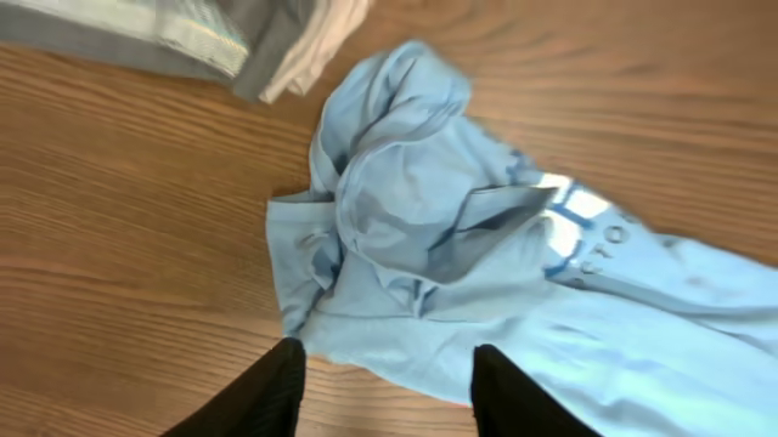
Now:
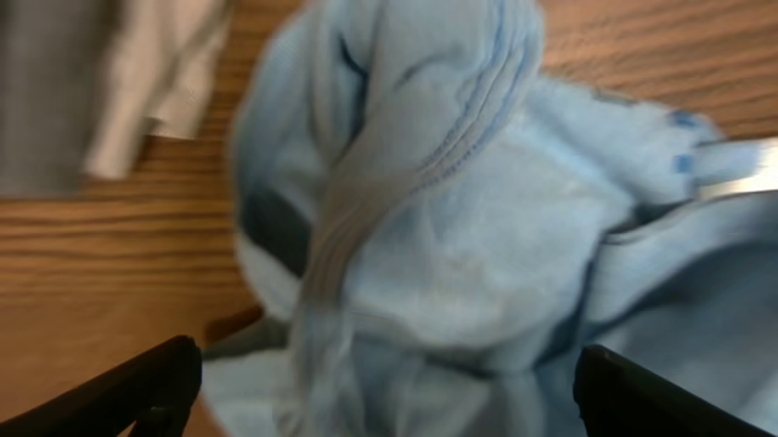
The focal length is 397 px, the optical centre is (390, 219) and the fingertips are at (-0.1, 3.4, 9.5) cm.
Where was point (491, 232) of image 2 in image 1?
[426, 172]
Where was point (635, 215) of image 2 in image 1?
[486, 186]
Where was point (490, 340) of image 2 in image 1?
[412, 220]
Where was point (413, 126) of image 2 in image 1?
[408, 120]
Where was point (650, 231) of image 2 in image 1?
[489, 192]
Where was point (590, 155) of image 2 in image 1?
[474, 156]
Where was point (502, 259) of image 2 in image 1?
[428, 186]
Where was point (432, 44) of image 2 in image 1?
[423, 90]
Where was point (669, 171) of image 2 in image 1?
[504, 172]
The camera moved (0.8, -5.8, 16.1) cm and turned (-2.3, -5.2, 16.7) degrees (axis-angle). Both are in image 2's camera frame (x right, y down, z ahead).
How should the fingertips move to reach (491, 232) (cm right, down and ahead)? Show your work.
In image 1: (426, 172)
Lens distortion: small
With the camera's turn undone = (426, 172) rotated by (2.3, 5.2, -16.7) degrees = (445, 142)
Parallax in y = 142 − 232 = -90 px
Pixels from centre = 142 − 219 = -77 px
Depth = (focal length × move down − pixels from centre × move ahead) ÷ parallax = (397 × (-5.8) − (-77) × 16.1) ÷ (-90) = (-2302.6 − (-1239.7)) ÷ (-90) = -1062.9 ÷ (-90) = 11.8 cm
Right of the camera = (x − centre x) × depth ÷ focal length = (491 − 390) × 11.8 ÷ 397 = 3.0 cm
Down from the camera = (y − centre y) × depth ÷ focal length = (232 − 219) × 11.8 ÷ 397 = 0.4 cm
From the fingertips = (right, down, depth) − fingertips = (3.0, 0.4, 11.8) − (-0.1, 3.4, 9.5) = (3.1, -3.0, 2.3) cm
Between the fingers? no
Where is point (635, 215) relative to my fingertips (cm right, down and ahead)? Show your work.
In image 1: (486, 186)
Lens distortion: small
With the camera's turn undone = (486, 186) rotated by (2.3, 5.2, -16.7) degrees = (509, 137)
Parallax in x = 509 − 635 = -126 px
Pixels from centre = 509 − 390 = 119 px
Depth = (focal length × move right − pixels from centre × move ahead) ÷ parallax = (397 × 0.8 − 119 × 16.1) ÷ (-126) = (317.6 − 1915.9) ÷ (-126) = -1598.3 ÷ (-126) = 12.7 cm
Right of the camera = (x − centre x) × depth ÷ focal length = (635 − 390) × 12.7 ÷ 397 = 7.8 cm
Down from the camera = (y − centre y) × depth ÷ focal length = (215 − 219) × 12.7 ÷ 397 = -0.1 cm
From the fingertips = (right, down, depth) − fingertips = (7.8, -0.1, 12.7) − (-0.1, 3.4, 9.5) = (7.9, -3.5, 3.2) cm
Between the fingers? no
